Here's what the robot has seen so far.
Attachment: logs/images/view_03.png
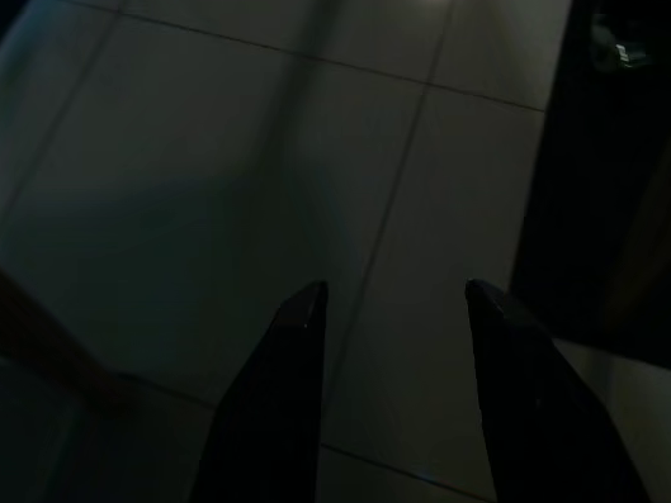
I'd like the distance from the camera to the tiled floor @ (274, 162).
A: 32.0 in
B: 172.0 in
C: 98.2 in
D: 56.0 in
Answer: A
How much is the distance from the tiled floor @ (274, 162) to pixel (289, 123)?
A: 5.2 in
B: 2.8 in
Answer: B
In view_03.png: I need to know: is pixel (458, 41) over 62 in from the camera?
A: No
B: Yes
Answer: A
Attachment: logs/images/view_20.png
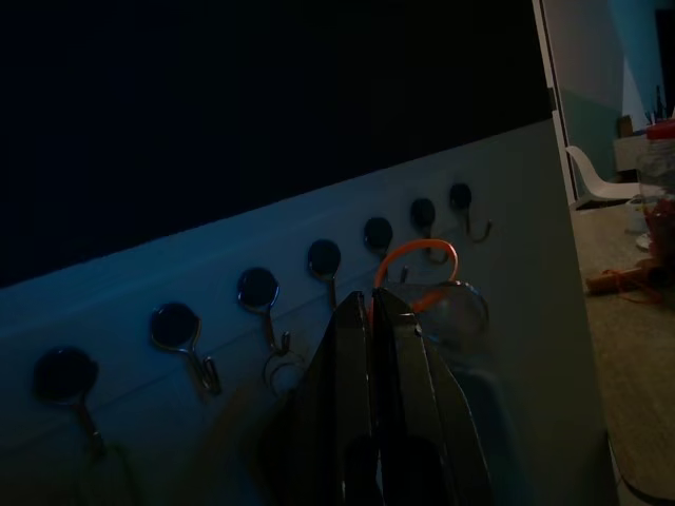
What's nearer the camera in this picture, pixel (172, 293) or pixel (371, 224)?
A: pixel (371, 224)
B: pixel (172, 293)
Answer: B
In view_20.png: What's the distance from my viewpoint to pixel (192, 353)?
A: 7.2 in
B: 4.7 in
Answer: A
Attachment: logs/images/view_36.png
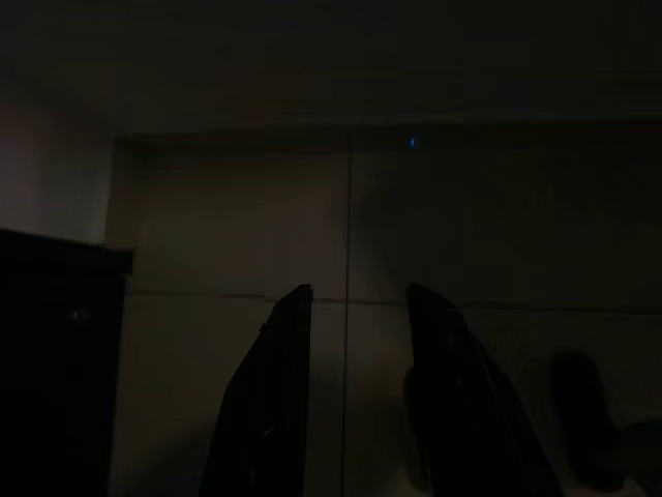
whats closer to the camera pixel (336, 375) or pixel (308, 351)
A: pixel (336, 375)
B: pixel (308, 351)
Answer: B
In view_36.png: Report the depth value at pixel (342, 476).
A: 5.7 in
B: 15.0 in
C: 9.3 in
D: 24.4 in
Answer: D
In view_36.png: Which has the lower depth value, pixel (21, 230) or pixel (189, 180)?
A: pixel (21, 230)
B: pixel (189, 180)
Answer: A
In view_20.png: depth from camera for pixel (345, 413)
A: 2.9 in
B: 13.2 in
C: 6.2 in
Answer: A
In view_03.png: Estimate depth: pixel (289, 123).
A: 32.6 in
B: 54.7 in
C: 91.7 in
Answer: A
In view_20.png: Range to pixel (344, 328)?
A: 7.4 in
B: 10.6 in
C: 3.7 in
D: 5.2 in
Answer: C
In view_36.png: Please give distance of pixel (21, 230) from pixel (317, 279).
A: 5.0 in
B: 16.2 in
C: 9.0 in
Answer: B
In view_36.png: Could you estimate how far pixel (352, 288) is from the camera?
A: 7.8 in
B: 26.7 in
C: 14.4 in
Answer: B
